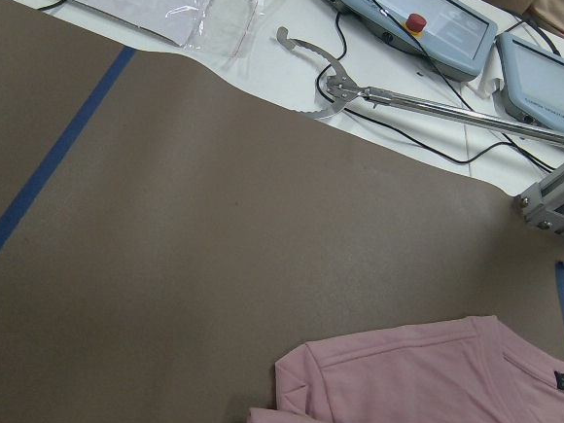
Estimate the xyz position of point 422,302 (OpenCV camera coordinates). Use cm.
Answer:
(10.0, 6.5, 32.2)

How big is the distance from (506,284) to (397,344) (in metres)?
0.124

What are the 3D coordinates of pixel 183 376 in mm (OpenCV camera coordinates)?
(-53, 88, 241)

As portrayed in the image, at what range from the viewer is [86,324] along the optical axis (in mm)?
239

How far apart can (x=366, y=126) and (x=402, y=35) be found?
20.3 cm

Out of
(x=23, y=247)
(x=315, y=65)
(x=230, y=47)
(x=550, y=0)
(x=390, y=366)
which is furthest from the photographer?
(x=550, y=0)

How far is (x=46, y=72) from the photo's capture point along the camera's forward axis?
32.4cm

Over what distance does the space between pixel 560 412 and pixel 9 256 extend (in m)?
0.362

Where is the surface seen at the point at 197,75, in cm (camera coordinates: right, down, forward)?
(-7.0, -11.3, 37.5)

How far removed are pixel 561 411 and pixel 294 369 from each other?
0.635ft

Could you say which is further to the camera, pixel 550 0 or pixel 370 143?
pixel 550 0

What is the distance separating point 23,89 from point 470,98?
2.047 feet

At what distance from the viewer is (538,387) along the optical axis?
31.4 cm

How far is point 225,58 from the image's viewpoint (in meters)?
0.569

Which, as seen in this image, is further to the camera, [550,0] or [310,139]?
[550,0]

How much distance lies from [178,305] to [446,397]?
0.177 meters

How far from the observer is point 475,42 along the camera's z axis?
2.473 feet

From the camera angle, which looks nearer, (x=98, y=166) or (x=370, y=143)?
(x=98, y=166)

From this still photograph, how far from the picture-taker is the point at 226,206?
31.2 cm

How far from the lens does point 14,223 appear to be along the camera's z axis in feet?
0.840

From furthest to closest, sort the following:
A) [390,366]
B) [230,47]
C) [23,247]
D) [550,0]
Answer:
[550,0], [230,47], [390,366], [23,247]

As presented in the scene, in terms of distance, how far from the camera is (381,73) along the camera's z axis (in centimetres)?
66.8

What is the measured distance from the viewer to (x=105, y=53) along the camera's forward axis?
1.161ft
